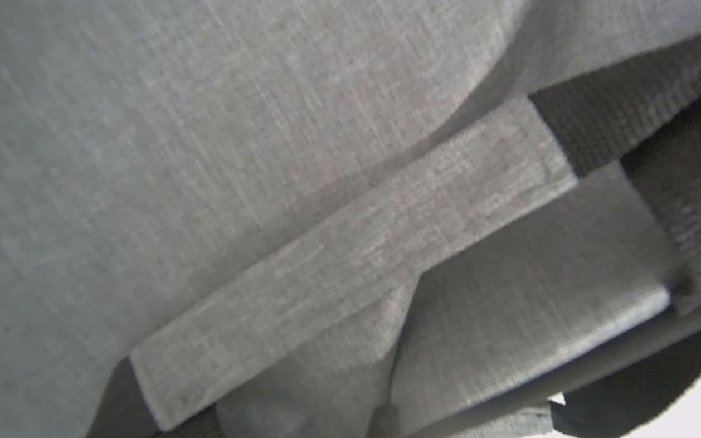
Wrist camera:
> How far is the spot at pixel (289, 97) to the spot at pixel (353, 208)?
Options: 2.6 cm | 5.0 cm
2.6 cm
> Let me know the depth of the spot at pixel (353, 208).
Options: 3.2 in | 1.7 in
3.2 in
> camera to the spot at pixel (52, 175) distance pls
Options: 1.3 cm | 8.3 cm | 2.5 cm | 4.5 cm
8.3 cm
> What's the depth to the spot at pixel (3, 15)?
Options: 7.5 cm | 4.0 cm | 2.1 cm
7.5 cm
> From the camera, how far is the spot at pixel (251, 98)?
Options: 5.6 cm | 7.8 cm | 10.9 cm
7.8 cm
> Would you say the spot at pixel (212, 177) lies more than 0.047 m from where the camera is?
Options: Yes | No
Yes
